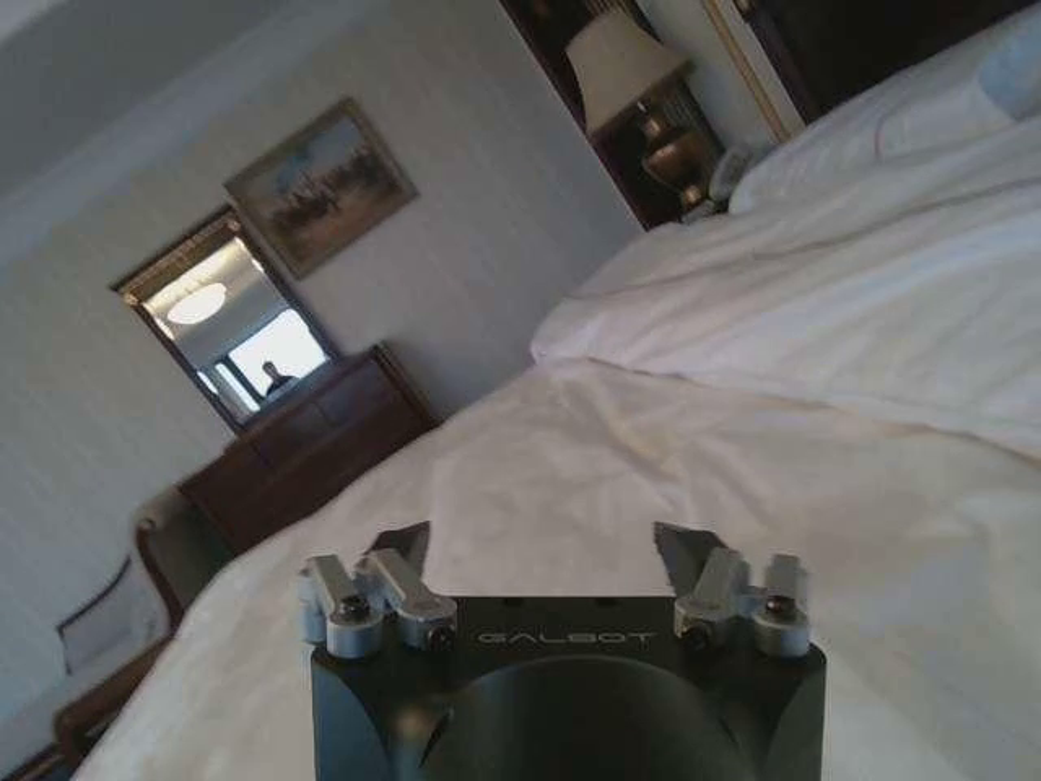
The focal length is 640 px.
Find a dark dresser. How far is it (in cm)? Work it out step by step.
Location: (355, 410)
Edge pixels: (207, 518), (404, 377)
Apparent size = sqrt((404 - 207)**2 + (518 - 377)**2) = 242 px
True size ~ 115.2 cm
Depth = focal length * true size / apparent size = 640 * 115.2 / 242 = 304.7 cm
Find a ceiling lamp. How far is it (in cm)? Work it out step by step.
Location: (200, 305)
Edge pixels: (175, 321), (225, 288)
Apparent size = sqrt((225 - 175)**2 + (321 - 288)**2) = 60 px
True size ~ 31.2 cm
Depth = focal length * true size / apparent size = 640 * 31.2 / 60 = 332.8 cm
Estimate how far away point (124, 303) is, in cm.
327.8
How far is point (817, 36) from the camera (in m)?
1.635
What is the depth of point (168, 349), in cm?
331.7
